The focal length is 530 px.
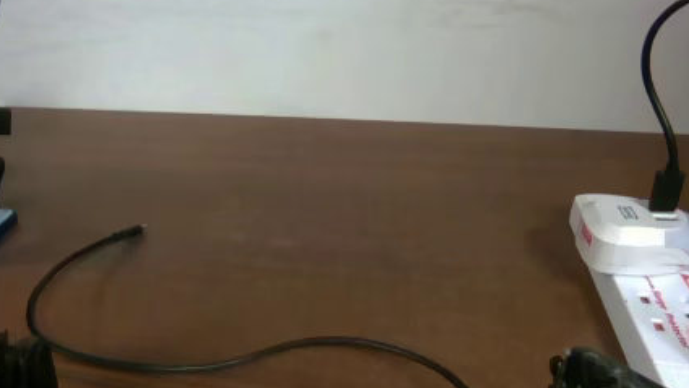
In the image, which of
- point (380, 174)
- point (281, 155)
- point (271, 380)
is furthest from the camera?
point (281, 155)

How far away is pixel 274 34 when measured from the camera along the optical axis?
0.588 meters

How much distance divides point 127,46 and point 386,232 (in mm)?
404

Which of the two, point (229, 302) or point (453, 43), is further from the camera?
point (453, 43)

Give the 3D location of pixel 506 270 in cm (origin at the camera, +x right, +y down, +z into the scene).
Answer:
(11.7, 5.5, 39.3)

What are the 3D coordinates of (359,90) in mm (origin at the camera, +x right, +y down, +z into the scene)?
(16, -121, 613)

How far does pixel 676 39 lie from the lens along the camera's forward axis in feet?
1.814

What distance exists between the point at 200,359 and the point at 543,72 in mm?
467

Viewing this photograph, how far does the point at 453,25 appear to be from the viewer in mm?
566

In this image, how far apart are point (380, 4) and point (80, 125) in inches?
15.09

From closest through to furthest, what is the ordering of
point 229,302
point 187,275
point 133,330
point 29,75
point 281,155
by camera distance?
point 133,330 → point 229,302 → point 187,275 → point 281,155 → point 29,75

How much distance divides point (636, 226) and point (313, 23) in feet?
1.259

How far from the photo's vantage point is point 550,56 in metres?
0.573

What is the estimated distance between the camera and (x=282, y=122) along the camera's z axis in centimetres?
62.4

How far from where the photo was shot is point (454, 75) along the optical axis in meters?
0.594

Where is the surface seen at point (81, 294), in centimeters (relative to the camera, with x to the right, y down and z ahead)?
(-18.5, 7.1, 36.1)

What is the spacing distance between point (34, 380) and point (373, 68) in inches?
21.54

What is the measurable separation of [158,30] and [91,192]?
224 mm

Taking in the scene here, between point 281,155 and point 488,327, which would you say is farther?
point 281,155

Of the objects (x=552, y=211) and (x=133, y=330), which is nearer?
(x=133, y=330)

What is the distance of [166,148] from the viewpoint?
22.08 inches

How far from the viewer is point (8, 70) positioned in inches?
25.29

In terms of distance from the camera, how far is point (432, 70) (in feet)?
1.944
